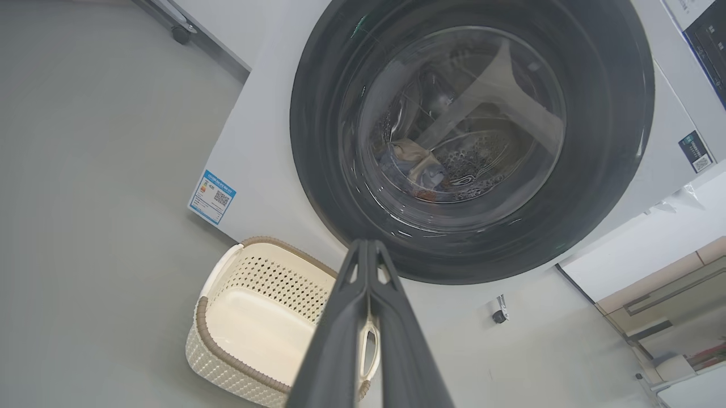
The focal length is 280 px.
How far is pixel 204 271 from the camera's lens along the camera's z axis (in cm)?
47.8

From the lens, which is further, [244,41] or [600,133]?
[244,41]

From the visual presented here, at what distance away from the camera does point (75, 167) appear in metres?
0.444

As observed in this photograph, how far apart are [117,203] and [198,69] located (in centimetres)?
54.6

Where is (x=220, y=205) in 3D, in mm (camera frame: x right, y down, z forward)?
(-252, 18, 491)

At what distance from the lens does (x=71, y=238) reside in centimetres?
38.0

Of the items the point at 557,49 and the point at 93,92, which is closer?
the point at 557,49

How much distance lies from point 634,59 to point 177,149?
2.574ft

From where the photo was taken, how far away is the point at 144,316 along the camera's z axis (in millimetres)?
385

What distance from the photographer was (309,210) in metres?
0.454

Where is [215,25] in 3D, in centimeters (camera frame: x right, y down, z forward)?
(-43.6, -50.8, 80.8)

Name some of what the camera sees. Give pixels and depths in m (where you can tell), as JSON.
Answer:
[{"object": "clothes", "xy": [411, 166], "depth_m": 0.472}, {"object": "glass bowl", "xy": [462, 119]}]

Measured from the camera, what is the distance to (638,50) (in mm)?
299

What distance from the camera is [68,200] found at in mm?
410

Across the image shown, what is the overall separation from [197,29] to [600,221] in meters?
1.108

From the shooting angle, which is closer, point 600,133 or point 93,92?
point 600,133

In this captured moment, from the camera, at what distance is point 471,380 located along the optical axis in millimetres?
656

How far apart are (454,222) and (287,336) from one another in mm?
368
